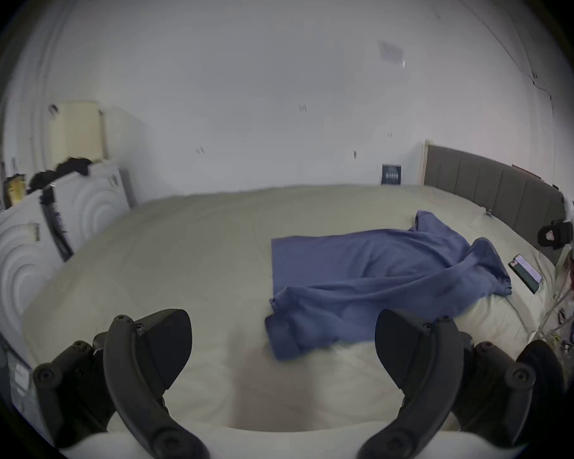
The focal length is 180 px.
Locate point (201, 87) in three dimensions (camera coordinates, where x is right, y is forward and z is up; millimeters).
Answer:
(-504, 780, 846)

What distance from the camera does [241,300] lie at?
32.8 centimetres

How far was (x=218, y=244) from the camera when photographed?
0.505 meters

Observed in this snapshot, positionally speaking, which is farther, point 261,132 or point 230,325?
point 261,132

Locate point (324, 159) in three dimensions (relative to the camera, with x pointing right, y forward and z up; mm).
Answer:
(236, 1074, 439)

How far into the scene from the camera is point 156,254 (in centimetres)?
45.5

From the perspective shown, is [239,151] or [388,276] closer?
[388,276]

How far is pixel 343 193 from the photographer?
903 mm

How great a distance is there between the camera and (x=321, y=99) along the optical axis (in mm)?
894

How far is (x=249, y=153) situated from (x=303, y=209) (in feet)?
1.853

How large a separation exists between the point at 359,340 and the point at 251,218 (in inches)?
20.95

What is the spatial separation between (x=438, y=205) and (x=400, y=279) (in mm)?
691

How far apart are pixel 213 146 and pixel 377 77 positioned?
3.873 ft

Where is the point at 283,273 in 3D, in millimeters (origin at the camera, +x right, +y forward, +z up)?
(-8, 393, -96)

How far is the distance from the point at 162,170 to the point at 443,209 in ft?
5.469

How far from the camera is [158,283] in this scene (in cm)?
35.2

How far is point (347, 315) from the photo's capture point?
27.9 cm

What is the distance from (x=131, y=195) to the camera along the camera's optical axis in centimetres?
102.5

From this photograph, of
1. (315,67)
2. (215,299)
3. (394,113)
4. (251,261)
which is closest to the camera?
(215,299)

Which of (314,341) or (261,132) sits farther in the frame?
(261,132)

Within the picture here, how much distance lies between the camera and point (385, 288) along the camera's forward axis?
326mm

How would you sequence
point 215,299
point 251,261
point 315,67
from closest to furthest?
point 215,299 < point 251,261 < point 315,67

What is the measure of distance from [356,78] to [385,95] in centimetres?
23.6
